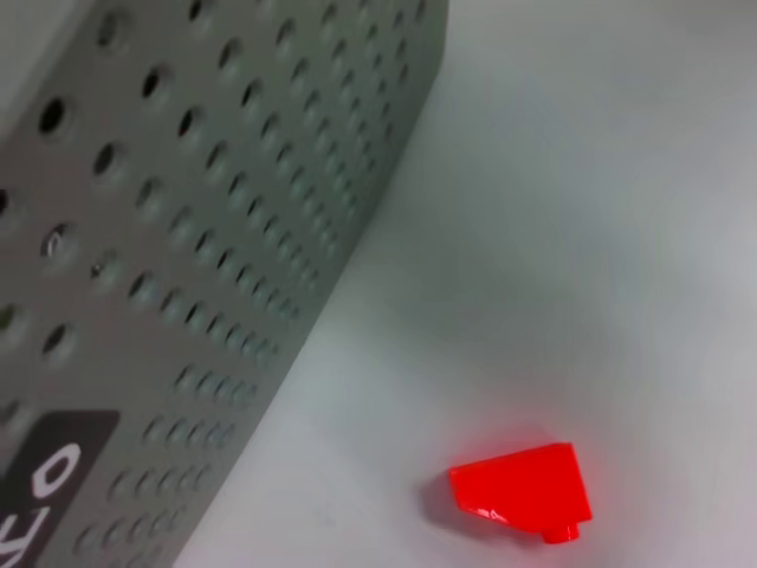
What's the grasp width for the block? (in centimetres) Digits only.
1.9
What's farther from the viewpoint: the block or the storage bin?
block
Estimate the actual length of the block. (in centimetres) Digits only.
2.9
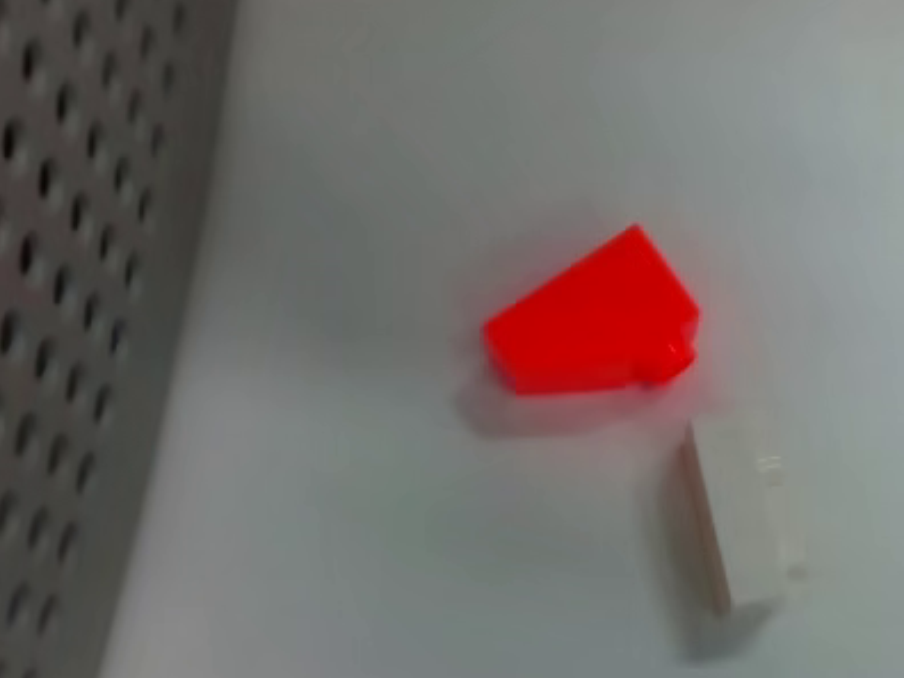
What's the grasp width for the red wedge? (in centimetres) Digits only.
2.3
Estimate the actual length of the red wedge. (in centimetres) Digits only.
3.4
